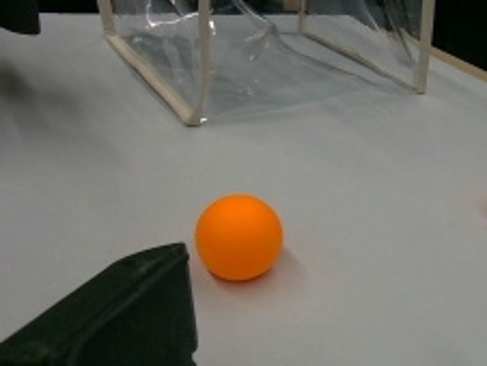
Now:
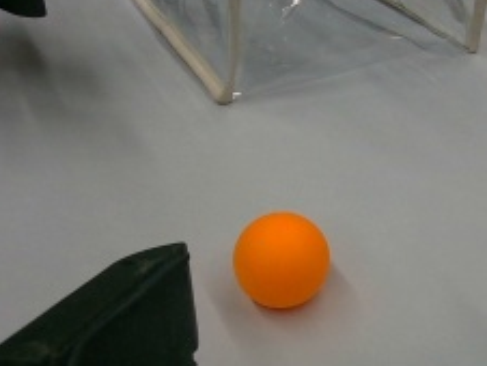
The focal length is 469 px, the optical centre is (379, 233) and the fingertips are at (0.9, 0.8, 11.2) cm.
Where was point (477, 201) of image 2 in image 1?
[419, 204]
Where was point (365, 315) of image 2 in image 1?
[315, 289]
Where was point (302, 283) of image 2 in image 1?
[257, 258]
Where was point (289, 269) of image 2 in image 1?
[245, 241]
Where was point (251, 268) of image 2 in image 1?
[211, 240]
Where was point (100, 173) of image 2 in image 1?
[77, 178]
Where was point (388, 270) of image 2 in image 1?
[338, 255]
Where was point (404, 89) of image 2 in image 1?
[357, 119]
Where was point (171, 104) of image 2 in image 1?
[143, 126]
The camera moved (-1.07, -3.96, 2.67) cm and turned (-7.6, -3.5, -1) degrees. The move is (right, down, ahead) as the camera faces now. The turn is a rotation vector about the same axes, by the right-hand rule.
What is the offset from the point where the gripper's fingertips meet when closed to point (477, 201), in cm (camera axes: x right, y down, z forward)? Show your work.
In image 1: (419, 204)
Lens distortion: small
With the camera's turn undone = (419, 204) rotated by (7.6, 3.5, 1) degrees = (450, 141)
Parallax in y = 141 - 201 = -60 px
Pixels from centre = 141 - 233 = -92 px
Depth = (focal length × move down - pixels from centre × move ahead) / parallax = (469 × (-3.96) - (-92) × 2.67) / (-60) = (-1857.24 - (-245.64)) / (-60) = -1611.6 / (-60) = 26.9 cm
Right of the camera = (x - centre x) × depth / focal length = (477 - 379) × 26.9 / 469 = 5.6 cm
Down from the camera = (y - centre y) × depth / focal length = (201 - 233) × 26.9 / 469 = -1.8 cm
Offset = (right, down, depth) - fingertips = (5.6, -1.8, 26.9) - (0.9, 0.8, 11.2) = (4.7, -2.6, 15.7) cm
Would closing now pinch that exact spot? no
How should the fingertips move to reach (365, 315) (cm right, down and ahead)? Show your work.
In image 1: (315, 289)
Lens distortion: small
With the camera's turn undone = (315, 289) rotated by (7.6, 3.5, 1) degrees = (344, 225)
Parallax in y = 225 - 315 = -90 px
Pixels from centre = 225 - 233 = -8 px
Depth = (focal length × move down - pixels from centre × move ahead) / parallax = (469 × (-3.96) - (-8) × 2.67) / (-90) = (-1857.24 - (-21.36)) / (-90) = -1835.88 / (-90) = 20.4 cm
Right of the camera = (x - centre x) × depth / focal length = (365 - 379) × 20.4 / 469 = -0.6 cm
Down from the camera = (y - centre y) × depth / focal length = (315 - 233) × 20.4 / 469 = 3.6 cm
Offset = (right, down, depth) - fingertips = (-0.6, 3.6, 20.4) - (0.9, 0.8, 11.2) = (-1.5, 2.8, 9.2) cm
Would closing now pinch that exact spot? no
